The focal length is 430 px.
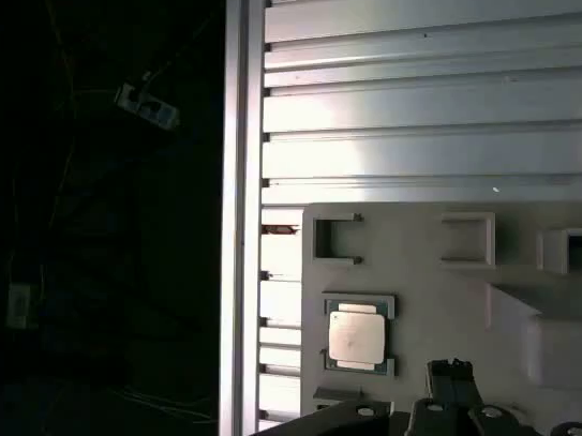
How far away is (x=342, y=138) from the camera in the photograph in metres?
0.353

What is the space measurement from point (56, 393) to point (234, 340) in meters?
1.308

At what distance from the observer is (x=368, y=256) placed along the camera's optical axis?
337mm

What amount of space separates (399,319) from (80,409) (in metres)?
1.367

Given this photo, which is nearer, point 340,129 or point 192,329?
point 340,129

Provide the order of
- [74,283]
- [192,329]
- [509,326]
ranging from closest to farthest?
[509,326] < [192,329] < [74,283]

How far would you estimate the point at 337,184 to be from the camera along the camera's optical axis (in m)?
0.352

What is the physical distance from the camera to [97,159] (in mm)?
1338

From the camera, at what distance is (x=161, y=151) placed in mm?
1280

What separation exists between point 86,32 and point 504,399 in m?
1.522

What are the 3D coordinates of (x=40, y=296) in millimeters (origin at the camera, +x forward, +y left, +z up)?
(1384, 823, -257)

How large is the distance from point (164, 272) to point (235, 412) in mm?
954

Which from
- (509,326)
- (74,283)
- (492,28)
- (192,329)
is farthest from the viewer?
(74,283)

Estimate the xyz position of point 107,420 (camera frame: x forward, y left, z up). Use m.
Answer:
(1.310, 0.571, -0.631)

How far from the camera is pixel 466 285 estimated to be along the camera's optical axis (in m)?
0.316

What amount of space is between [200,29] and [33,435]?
1411 mm

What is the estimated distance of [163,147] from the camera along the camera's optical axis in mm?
1278

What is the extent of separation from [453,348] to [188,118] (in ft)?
3.638

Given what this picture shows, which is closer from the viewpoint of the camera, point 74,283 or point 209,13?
point 209,13

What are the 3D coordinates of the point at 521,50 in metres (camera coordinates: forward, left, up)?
(0.318, -0.175, 0.127)

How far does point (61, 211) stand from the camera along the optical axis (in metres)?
1.369

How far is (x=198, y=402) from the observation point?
122.5cm

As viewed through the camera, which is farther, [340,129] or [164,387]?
[164,387]
